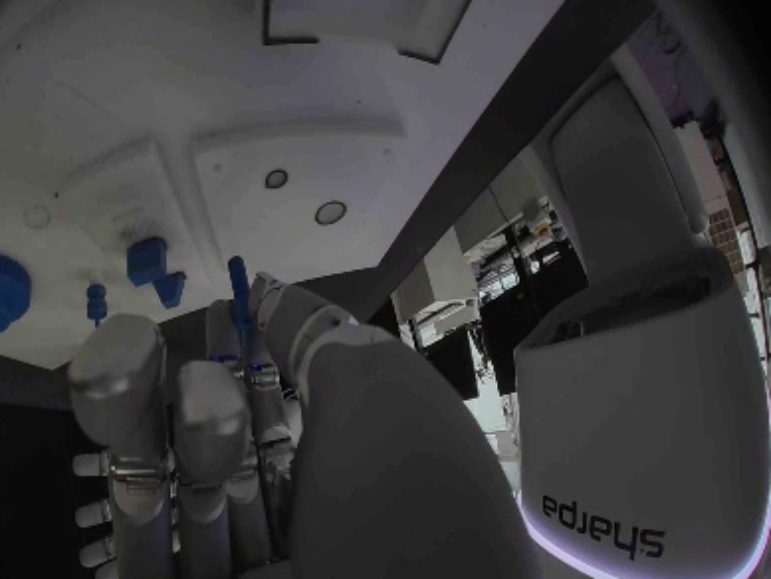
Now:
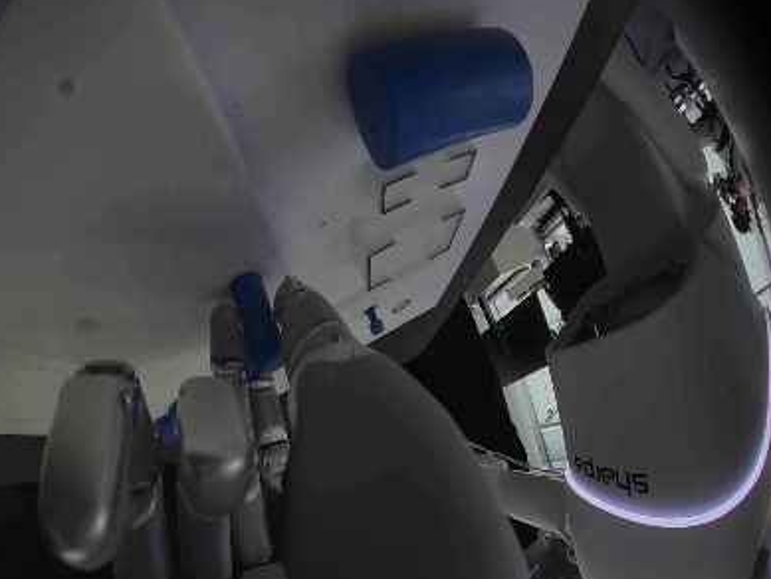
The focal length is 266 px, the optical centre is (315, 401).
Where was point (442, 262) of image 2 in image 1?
[406, 161]
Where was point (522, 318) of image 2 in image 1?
[448, 350]
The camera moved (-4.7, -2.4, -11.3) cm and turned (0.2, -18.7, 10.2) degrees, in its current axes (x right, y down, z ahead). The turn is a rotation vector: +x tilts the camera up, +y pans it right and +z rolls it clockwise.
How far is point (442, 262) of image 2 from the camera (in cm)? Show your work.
Same point in image 1: (406, 161)
Lens distortion: too large to triangulate
Depth ≈ 22.8 cm
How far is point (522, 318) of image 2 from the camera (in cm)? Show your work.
Same point in image 1: (448, 350)
Lens distortion: too large to triangulate
Depth ≈ 119.7 cm
